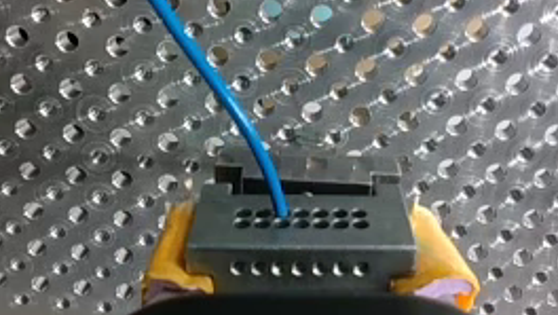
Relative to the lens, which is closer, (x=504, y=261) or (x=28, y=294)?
(x=504, y=261)

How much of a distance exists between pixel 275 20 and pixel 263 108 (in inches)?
1.56

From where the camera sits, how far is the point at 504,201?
0.907 feet

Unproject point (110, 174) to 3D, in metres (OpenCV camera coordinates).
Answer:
(-0.074, 0.007, 0.282)

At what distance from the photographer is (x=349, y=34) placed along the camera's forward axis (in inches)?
9.79

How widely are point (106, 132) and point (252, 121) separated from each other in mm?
63

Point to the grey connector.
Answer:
(301, 237)

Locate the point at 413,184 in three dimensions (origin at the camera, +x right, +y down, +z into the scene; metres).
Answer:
(0.058, 0.012, 0.276)

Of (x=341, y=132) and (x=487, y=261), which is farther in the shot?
(x=487, y=261)

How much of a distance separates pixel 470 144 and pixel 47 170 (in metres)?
0.183

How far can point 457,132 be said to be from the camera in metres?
0.265

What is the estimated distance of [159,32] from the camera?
253mm

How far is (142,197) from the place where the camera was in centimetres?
28.8

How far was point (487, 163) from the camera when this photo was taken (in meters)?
0.269

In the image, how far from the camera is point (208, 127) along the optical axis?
0.269 metres

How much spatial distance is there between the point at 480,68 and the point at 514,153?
0.136ft

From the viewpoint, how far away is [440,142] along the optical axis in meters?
0.266

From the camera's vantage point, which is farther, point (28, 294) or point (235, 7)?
point (28, 294)
